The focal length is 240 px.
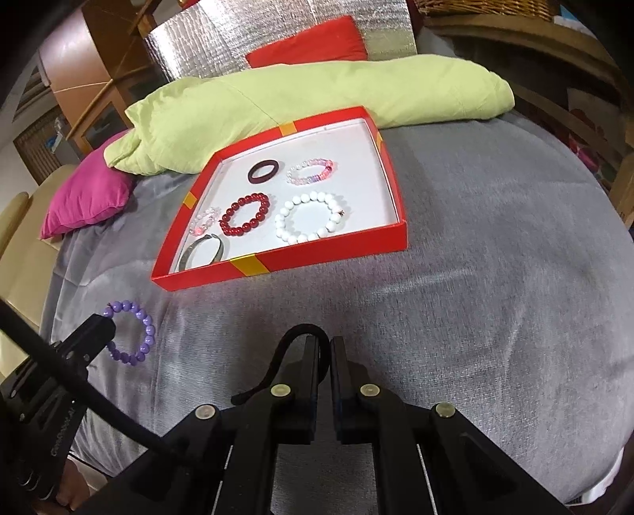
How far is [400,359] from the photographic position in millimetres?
141

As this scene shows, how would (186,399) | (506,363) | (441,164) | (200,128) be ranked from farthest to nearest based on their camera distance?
(200,128) > (441,164) > (186,399) > (506,363)

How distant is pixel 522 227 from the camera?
0.540 ft

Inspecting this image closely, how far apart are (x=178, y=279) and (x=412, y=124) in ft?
1.281

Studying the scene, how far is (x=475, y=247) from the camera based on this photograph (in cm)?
16.9

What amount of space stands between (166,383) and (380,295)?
0.665 feet

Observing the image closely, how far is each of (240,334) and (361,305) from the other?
0.096 metres

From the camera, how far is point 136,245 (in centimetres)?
34.3

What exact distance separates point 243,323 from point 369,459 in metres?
0.137

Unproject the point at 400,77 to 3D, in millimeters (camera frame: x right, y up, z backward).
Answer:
(121, 308, -262)

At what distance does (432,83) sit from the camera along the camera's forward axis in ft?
0.821

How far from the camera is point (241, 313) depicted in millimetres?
193

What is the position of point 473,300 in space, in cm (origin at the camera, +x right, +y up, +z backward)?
(10.6, -1.5, -14.6)

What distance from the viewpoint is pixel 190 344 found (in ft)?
0.627

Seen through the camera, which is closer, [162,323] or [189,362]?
[189,362]

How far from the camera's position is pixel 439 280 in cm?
16.2

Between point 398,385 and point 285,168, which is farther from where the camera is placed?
point 285,168
